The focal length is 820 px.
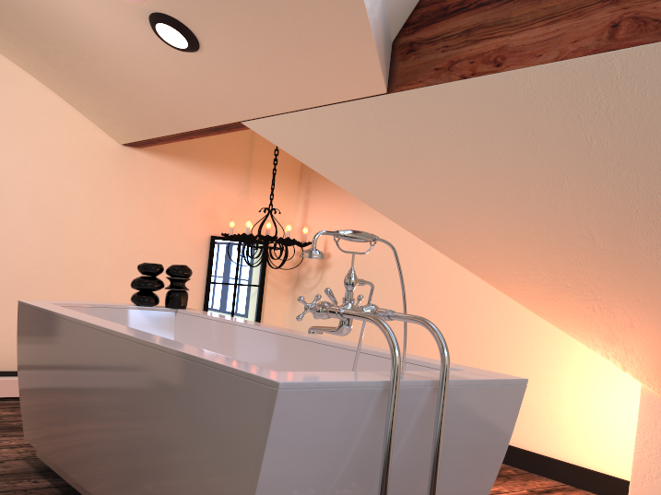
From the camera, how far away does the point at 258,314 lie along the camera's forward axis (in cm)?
569

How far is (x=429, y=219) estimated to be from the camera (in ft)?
10.6

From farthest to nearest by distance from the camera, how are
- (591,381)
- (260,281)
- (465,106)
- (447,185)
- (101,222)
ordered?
(260,281) > (101,222) > (591,381) > (447,185) > (465,106)

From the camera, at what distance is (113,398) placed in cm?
250

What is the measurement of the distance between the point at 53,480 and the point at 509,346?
2270 mm

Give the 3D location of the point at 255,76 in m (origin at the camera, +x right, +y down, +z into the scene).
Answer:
(-0.31, -0.70, 3.40)

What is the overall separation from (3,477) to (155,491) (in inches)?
45.1

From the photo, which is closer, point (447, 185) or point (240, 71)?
point (447, 185)

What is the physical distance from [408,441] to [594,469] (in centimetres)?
201

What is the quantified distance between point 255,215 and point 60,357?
112 inches

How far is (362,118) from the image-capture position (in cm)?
318

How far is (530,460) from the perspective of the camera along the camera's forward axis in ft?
12.9

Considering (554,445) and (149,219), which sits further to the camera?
(149,219)

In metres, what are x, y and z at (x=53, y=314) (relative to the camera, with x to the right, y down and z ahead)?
(-1.04, 0.25, 3.04)

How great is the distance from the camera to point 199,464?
2020 mm

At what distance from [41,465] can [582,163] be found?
239 cm

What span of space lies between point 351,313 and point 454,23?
1.22m

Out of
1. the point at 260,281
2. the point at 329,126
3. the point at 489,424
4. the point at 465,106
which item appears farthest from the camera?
the point at 260,281

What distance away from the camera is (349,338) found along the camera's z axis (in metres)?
5.21

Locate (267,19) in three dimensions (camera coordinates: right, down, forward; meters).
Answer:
(-0.23, -0.82, 2.98)

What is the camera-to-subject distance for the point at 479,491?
7.37 feet

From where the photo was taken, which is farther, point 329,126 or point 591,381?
point 591,381

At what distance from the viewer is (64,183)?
16.1 feet
